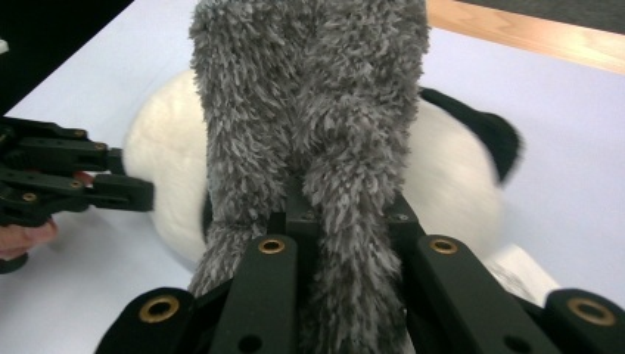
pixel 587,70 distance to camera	26.2 centimetres.
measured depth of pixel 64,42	44.2 centimetres.
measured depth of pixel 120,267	26.5 centimetres.
